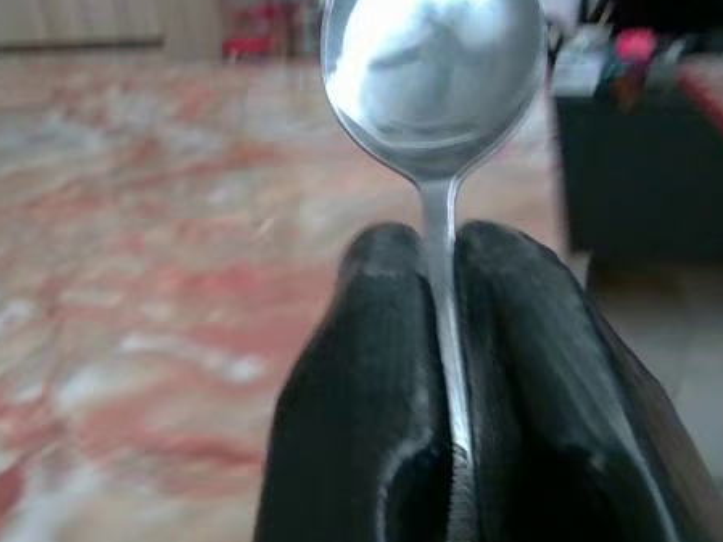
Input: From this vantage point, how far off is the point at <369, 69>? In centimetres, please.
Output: 11.7 centimetres
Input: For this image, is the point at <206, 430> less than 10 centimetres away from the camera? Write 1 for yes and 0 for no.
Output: 0
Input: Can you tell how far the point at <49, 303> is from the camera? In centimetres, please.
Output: 34.7 centimetres
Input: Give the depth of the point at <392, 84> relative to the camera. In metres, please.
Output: 0.116 metres
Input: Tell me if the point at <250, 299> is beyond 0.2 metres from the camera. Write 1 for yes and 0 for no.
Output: 1
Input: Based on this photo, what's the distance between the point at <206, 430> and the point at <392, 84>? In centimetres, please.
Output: 16.4 centimetres
